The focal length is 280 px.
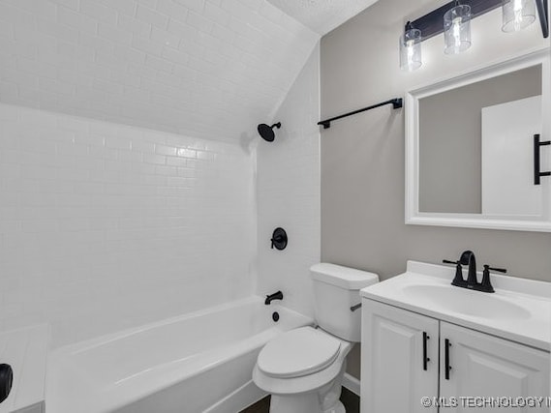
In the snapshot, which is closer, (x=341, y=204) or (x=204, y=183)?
(x=341, y=204)

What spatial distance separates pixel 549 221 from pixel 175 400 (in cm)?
195

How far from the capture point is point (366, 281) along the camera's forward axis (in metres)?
1.60

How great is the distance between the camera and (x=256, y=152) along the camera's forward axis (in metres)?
2.67

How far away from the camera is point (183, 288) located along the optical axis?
2.28 metres

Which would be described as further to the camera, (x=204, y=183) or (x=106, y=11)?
(x=204, y=183)

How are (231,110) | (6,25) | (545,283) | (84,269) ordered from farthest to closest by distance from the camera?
(231,110), (84,269), (6,25), (545,283)

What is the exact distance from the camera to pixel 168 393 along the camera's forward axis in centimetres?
142

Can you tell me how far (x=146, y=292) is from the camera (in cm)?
212

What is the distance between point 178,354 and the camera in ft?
7.02

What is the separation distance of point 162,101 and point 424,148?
5.83 feet

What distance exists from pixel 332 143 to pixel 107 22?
4.94 ft

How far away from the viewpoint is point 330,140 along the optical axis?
6.56 ft

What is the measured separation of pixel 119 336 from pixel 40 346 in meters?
0.47

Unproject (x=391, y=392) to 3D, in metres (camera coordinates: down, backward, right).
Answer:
(0.82, -1.19, 0.51)

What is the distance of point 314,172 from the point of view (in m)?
2.12

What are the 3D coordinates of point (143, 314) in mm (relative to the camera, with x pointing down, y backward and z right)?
(809, -2107, -976)

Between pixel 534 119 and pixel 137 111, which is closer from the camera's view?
pixel 534 119

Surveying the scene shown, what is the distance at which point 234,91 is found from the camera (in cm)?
218

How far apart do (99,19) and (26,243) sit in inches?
53.1

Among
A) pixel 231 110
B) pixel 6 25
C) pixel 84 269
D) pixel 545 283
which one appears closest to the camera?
pixel 545 283

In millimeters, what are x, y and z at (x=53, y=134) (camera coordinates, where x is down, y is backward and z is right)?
(-447, -1786, -1376)

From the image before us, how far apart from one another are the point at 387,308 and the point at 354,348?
32.1 inches
